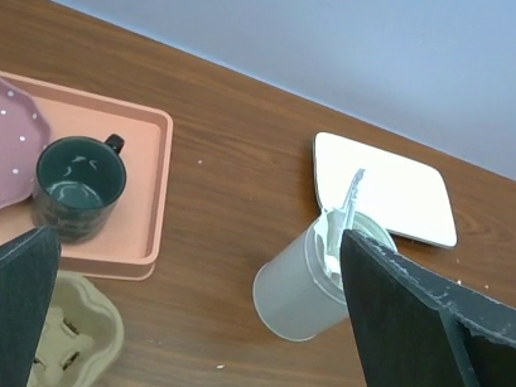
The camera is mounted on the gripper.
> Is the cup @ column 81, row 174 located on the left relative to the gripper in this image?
yep
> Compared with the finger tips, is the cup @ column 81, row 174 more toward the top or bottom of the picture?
The cup @ column 81, row 174 is closer to the top edge than the finger tips.
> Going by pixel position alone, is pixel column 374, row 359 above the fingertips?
Nope.
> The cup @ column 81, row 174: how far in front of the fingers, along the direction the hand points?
Looks like 266 mm.
